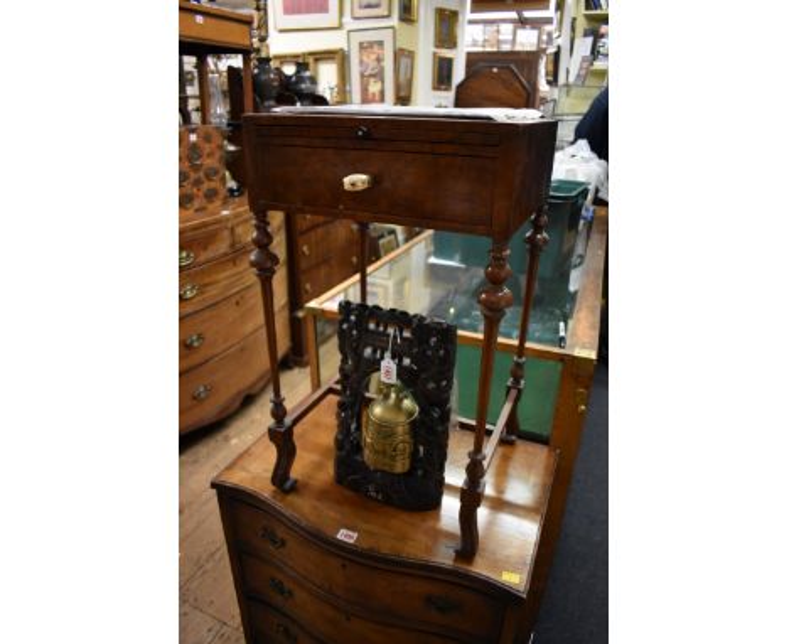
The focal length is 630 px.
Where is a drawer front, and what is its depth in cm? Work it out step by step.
Pixel: (390, 184)
Edges: (257, 169), (493, 196)
Span in the image = √((493 - 257)² + (196 - 169)²) = 238 px
Real span ≈ 40.6 cm
Depth = focal length · real span / span in the image = 630 · 40.6 / 238 = 107.5 cm
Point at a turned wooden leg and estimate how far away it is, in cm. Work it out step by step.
Pixel: (489, 338)
Edges: (466, 557), (499, 243)
Span in the image = √((499 - 466)² + (557 - 243)²) = 316 px
Real span ≈ 53.4 cm
Depth = focal length · real span / span in the image = 630 · 53.4 / 316 = 106.5 cm
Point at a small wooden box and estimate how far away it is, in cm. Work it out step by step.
Pixel: (402, 167)
Edges: (246, 161), (550, 177)
Span in the image = √((550 - 246)² + (177 - 161)²) = 304 px
Real span ≈ 51.6 cm
Depth = focal length · real span / span in the image = 630 · 51.6 / 304 = 106.9 cm
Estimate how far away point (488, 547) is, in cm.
126.0
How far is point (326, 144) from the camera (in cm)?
112.3
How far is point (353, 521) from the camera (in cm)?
133.1
